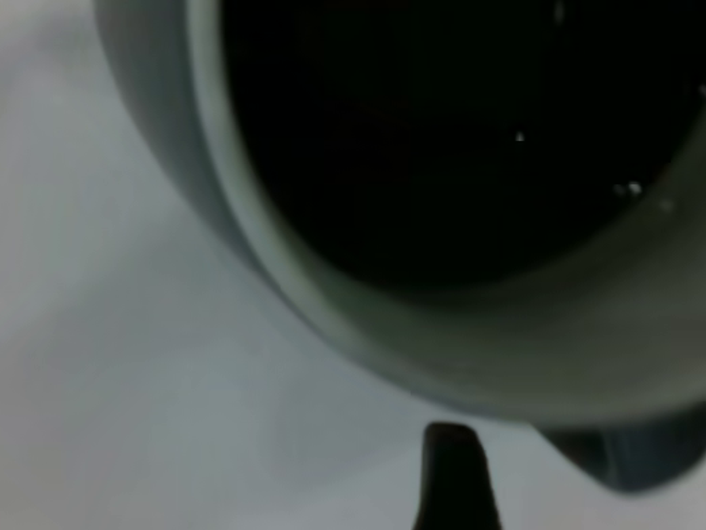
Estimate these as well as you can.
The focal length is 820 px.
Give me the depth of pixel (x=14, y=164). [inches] 6.0
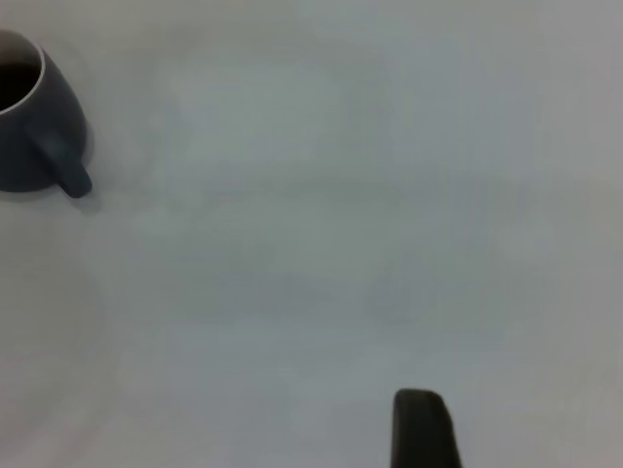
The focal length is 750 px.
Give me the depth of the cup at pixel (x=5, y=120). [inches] 19.1
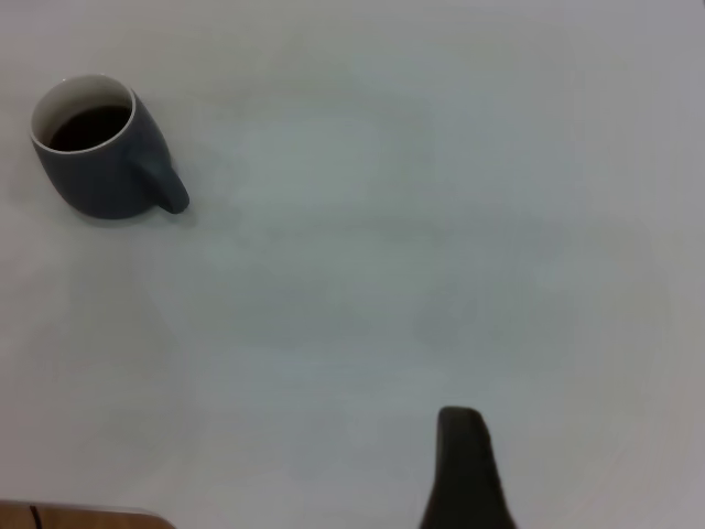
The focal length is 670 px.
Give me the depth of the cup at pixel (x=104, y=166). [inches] 19.5
